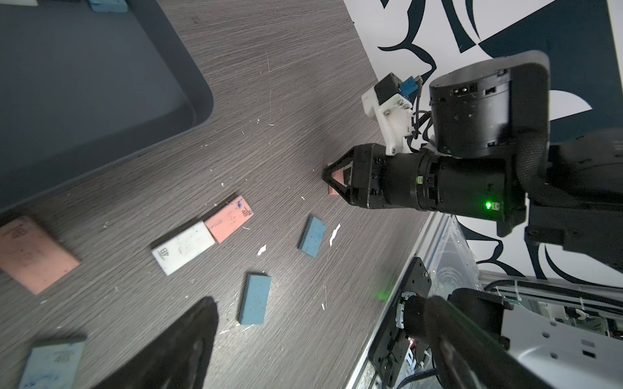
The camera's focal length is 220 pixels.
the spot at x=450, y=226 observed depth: 22.4 in.
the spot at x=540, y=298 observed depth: 21.3 in.
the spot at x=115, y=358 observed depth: 6.5 in.
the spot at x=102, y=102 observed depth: 7.1 in.
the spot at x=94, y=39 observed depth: 7.2 in.
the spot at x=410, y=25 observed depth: 17.1 in.
